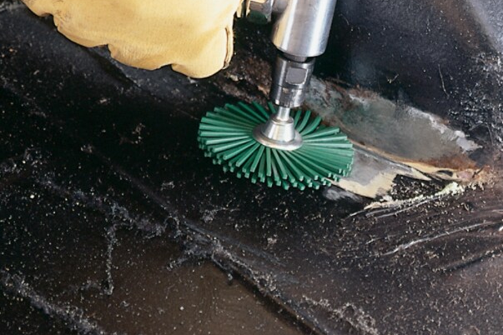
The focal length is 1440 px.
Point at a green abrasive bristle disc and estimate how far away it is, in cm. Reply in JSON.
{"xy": [267, 160], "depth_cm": 76.3}
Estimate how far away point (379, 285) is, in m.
0.693
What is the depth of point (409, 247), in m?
0.720
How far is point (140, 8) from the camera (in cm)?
71.0
